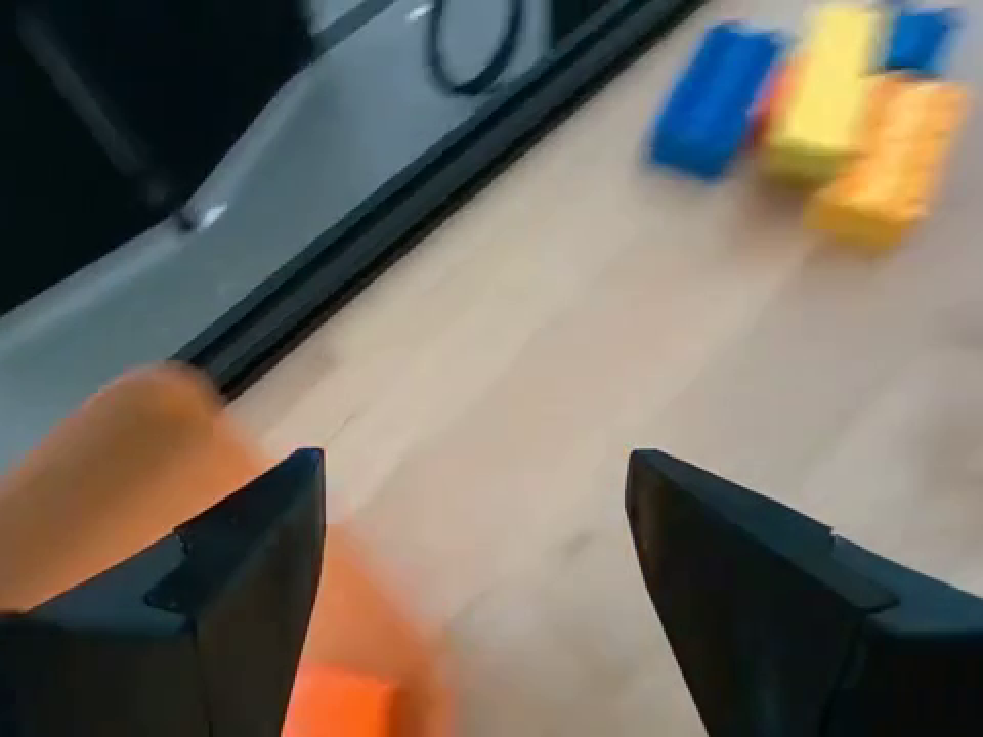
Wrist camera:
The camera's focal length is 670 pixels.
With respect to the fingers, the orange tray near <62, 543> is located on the left.
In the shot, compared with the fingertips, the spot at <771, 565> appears lower.
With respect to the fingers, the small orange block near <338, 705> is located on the left.
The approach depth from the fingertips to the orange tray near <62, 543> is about 0.09 m.
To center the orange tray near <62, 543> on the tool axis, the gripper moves 0.12 m to the left and 0.07 m down.
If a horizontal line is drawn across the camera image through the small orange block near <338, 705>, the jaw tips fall above it.
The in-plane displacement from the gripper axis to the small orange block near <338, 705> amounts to 0.03 m to the left and 0.10 m down.
